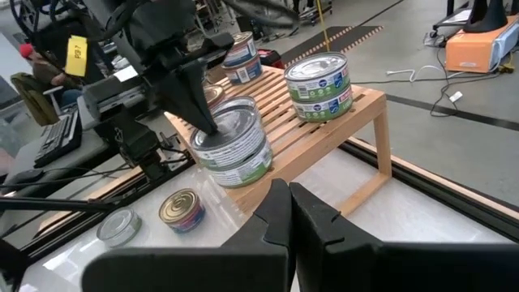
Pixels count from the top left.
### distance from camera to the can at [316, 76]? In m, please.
0.328 metres

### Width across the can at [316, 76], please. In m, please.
0.079 metres

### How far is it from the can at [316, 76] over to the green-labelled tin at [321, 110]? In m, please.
0.047 metres

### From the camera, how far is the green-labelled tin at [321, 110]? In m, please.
0.350 metres

